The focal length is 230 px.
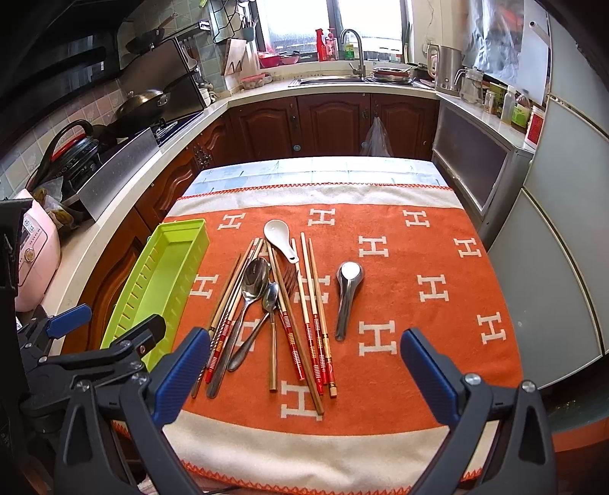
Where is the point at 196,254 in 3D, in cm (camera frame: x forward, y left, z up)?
(35.6, 18.0, 1.3)

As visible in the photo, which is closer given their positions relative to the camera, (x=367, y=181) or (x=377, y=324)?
(x=377, y=324)

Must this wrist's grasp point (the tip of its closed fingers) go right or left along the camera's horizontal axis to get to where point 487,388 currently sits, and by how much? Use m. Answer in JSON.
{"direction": "right", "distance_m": 0.064}

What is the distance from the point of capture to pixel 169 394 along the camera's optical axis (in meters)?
0.07

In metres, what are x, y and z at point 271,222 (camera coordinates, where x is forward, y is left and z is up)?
(0.399, 0.059, 0.069)

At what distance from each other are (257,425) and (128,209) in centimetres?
52.4

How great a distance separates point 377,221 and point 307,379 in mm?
282

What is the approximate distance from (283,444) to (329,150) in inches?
49.18

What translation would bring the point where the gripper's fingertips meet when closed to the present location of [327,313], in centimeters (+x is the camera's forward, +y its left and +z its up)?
(16.4, -2.8, -2.9)

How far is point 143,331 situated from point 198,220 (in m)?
0.30

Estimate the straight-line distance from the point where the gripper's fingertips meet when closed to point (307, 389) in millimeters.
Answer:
148

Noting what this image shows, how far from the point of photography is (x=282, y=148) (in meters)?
1.15

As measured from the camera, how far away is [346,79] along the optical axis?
1054mm

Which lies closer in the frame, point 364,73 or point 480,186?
point 480,186

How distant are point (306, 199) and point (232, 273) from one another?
0.672ft

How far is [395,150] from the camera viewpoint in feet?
3.61

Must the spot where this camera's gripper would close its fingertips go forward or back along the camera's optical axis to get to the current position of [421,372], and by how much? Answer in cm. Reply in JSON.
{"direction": "back", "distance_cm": 4.5}

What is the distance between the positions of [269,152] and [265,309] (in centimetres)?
110.0

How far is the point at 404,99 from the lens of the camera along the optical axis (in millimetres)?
870

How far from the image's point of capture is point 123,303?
0.29 m

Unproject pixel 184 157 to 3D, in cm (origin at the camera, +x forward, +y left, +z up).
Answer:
(66.5, 41.7, 36.3)

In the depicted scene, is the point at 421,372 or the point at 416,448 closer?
the point at 421,372

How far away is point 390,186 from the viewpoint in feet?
1.48

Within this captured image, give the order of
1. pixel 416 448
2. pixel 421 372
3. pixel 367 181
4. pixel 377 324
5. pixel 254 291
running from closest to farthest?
pixel 421 372 → pixel 416 448 → pixel 377 324 → pixel 254 291 → pixel 367 181

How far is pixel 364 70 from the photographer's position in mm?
1059

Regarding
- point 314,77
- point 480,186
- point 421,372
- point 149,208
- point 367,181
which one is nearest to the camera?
point 421,372

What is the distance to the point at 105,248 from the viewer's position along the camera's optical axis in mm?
371
